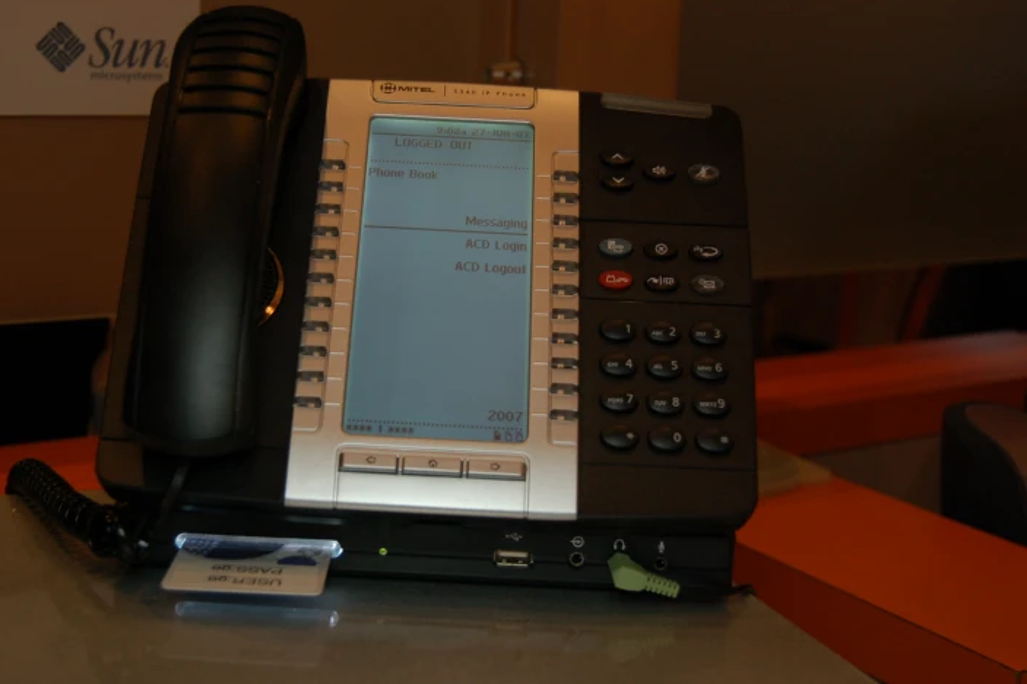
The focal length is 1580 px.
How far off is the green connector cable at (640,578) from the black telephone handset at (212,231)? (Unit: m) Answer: That's roughly 0.189 m.
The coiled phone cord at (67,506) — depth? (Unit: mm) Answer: 578 mm from the camera.
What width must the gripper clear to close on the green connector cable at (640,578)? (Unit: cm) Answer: I'd say 0.9 cm.
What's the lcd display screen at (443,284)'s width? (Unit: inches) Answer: Close to 2.5 in.
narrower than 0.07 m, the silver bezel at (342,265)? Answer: No
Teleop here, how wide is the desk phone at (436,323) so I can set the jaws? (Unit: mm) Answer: I'd say 225 mm.
